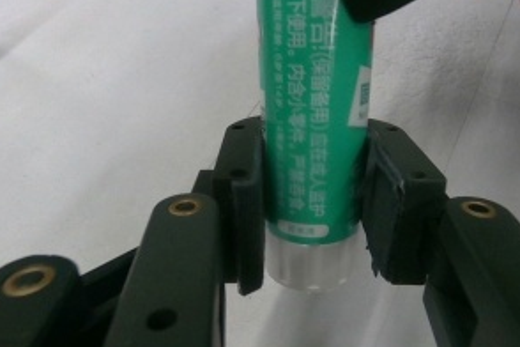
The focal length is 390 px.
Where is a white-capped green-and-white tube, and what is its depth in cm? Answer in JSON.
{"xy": [313, 53], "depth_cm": 8.1}
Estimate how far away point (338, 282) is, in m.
0.102
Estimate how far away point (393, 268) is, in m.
0.081
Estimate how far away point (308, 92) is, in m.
0.084
